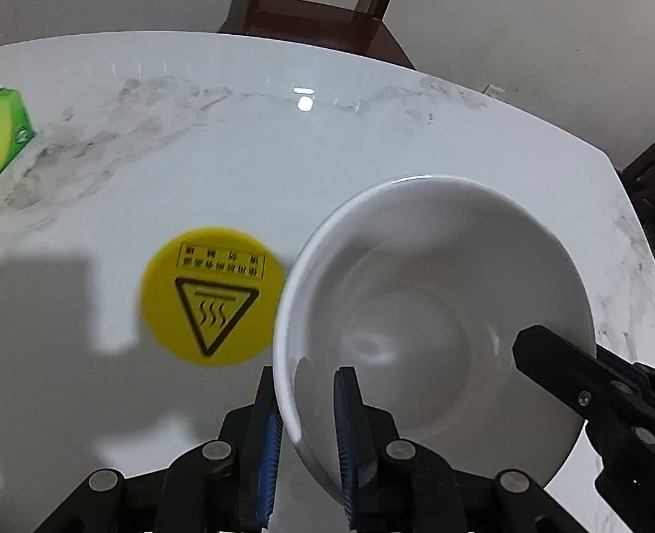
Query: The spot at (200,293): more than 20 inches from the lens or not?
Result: no
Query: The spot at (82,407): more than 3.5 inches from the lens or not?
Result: yes
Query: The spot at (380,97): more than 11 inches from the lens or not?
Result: yes
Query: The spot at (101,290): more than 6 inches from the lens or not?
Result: yes
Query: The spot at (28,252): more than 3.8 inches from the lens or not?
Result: yes
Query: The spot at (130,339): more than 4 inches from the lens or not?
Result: yes
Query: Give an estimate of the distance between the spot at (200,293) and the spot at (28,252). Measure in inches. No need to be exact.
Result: They're about 5 inches apart.
